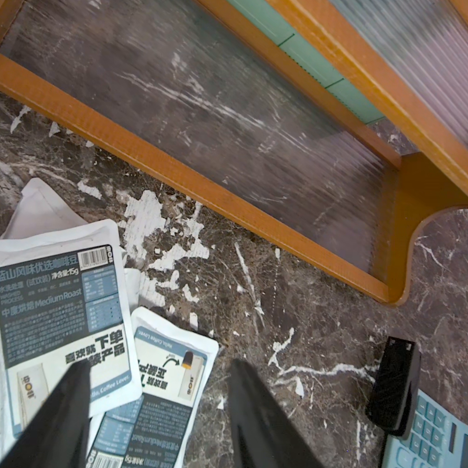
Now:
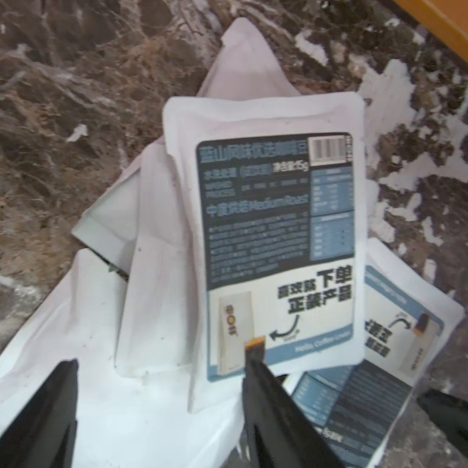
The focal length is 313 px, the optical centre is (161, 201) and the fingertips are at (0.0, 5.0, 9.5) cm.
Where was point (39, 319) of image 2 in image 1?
out of view
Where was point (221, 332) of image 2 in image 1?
[21, 397]
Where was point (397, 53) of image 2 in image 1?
[148, 186]
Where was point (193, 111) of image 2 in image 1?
out of view
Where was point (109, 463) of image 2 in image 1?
out of view
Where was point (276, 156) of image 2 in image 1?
[54, 269]
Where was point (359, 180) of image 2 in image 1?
[120, 273]
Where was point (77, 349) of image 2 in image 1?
out of view
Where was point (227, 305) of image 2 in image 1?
[24, 376]
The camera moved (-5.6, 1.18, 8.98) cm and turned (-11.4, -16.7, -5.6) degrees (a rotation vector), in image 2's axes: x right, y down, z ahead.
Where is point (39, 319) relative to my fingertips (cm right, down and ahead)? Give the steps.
Match in image 1: out of view, so can't triangulate
Depth by eye: about 14.2 cm
Right of the camera: about -5.5 cm
Down from the camera: about 5.0 cm
From the fingertips = (right, down, depth) - fingertips = (-5.5, 5.0, 14.2) - (0.0, 5.0, 9.5) = (-5.5, 0.0, 4.7) cm
Would the fingertips close on that exact spot? no
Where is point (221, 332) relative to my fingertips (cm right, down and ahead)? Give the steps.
Match in image 1: (21, 397)
Lens distortion: small
With the camera's turn undone = (21, 397) rotated by (11.4, 16.7, 5.6) degrees = (115, 299)
Disparity in x = 115 - 221 = -106 px
Pixels from centre = 115 - 161 = -46 px
Depth = (focal length * move right - pixels from centre * move ahead) / disparity = (313 * (-5.6) - (-46) * 8.98) / (-106) = (-1752.8 - (-413.08)) / (-106) = -1339.72 / (-106) = 12.6 cm
Right of the camera: about 2.4 cm
Down from the camera: about 4.9 cm
From the fingertips = (right, down, depth) - fingertips = (2.4, 4.9, 12.6) - (0.0, 5.0, 9.5) = (2.4, -0.1, 3.1) cm
Would the fingertips close on that exact spot? no
